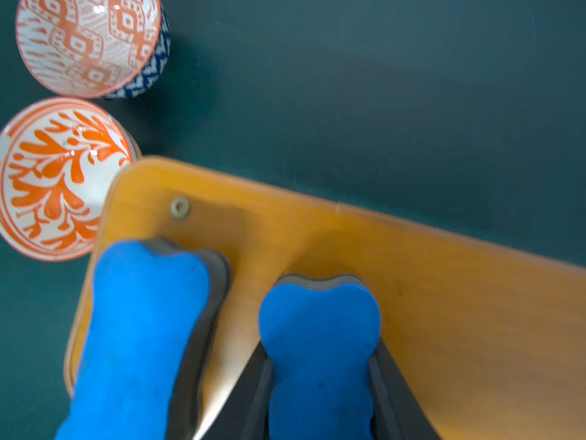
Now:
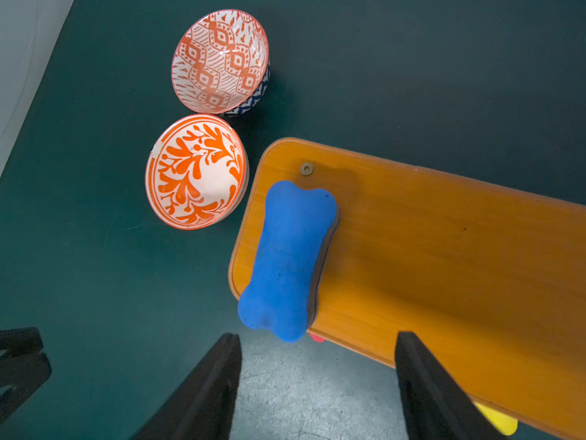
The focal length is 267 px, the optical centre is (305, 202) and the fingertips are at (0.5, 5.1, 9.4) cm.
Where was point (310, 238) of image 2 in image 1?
[168, 337]
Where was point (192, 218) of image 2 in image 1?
[68, 240]
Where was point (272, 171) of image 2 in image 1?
[127, 209]
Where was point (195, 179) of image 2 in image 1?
[76, 184]
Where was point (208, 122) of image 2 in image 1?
[79, 109]
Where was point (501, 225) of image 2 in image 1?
[446, 285]
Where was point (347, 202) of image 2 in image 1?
[240, 256]
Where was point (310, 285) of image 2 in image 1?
[171, 406]
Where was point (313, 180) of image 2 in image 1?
[190, 224]
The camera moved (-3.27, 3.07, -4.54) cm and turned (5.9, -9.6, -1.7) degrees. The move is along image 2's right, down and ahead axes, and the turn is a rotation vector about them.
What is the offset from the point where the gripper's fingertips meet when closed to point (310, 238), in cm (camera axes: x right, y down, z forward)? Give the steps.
Match in image 1: (168, 337)
Lens distortion: small
Without the rotation = (168, 337) rotated by (-5.9, 9.6, 1.7) degrees = (210, 359)
Parallax in y = 359 - 238 = 121 px
Pixels from centre = 359 - 202 = 157 px
Depth = (focal length * move down - pixels from centre * move ahead) / parallax = (267 * 3.07 - 157 * (-4.54)) / 121 = (819.69 - (-712.78)) / 121 = 1532.47 / 121 = 12.7 cm
Right of the camera = (x - centre x) * depth / focal length = (310 - 305) * 12.7 / 267 = 0.2 cm
Down from the camera = (y - centre y) * depth / focal length = (238 - 202) * 12.7 / 267 = 1.7 cm
From the fingertips = (right, down, depth) - fingertips = (0.2, 1.7, 12.7) - (0.5, 5.1, 9.4) = (-0.3, -3.4, 3.3) cm
Between the fingers? no
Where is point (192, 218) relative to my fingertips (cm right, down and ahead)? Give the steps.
Match in image 1: (68, 240)
Lens distortion: small
Without the rotation = (68, 240) rotated by (-5.9, 9.6, 1.7) degrees = (134, 257)
Parallax in x = 134 - 192 = -58 px
Pixels from centre = 134 - 305 = -171 px
Depth = (focal length * move right - pixels from centre * move ahead) / parallax = (267 * (-3.27) - (-171) * (-4.54)) / (-58) = (-873.09 - 776.34) / (-58) = -1649.43 / (-58) = 28.4 cm
Right of the camera = (x - centre x) * depth / focal length = (192 - 305) * 28.4 / 267 = -12.0 cm
Down from the camera = (y - centre y) * depth / focal length = (218 - 202) * 28.4 / 267 = 1.7 cm
From the fingertips = (right, down, depth) - fingertips = (-12.0, 1.7, 28.4) - (0.5, 5.1, 9.4) = (-12.5, -3.4, 19.0) cm
Between the fingers? no
